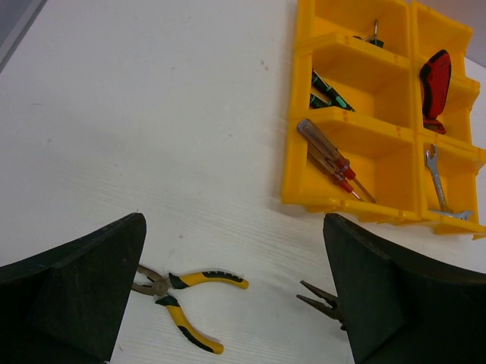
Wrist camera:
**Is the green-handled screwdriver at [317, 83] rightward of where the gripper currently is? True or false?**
True

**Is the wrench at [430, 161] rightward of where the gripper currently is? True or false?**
True

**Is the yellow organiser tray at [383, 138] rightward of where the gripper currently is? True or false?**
True

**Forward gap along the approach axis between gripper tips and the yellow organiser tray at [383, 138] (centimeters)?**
22.7 cm

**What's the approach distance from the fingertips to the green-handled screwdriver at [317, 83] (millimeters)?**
330 mm

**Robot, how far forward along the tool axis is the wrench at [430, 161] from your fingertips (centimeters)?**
20.5 cm

